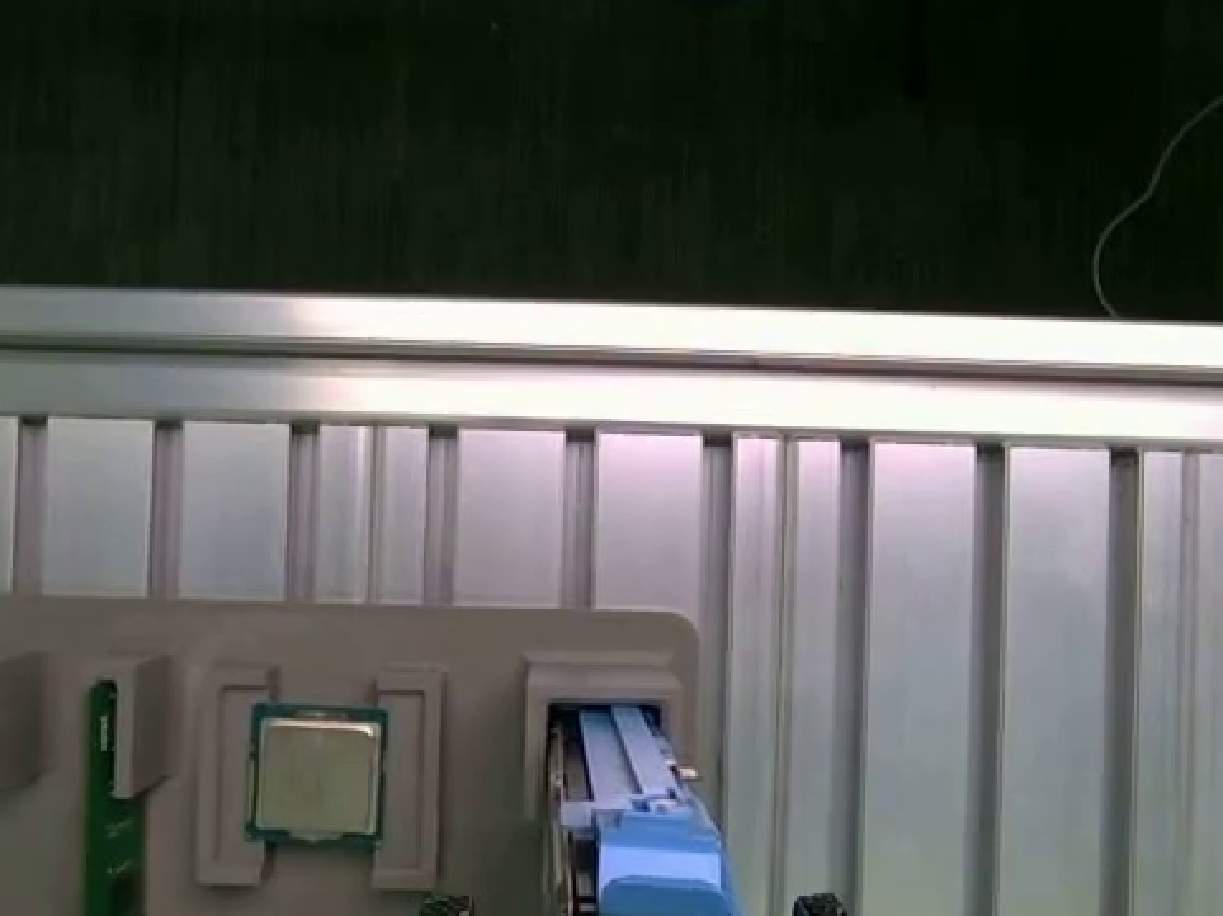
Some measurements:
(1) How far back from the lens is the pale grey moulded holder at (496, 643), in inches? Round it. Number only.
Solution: 11
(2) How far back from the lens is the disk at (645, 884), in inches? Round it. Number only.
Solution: 5
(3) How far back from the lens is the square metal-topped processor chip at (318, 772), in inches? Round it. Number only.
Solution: 10
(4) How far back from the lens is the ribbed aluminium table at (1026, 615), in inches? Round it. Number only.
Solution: 11
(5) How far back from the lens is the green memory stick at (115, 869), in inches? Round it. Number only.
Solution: 10
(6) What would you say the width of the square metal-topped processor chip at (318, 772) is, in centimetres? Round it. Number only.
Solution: 4
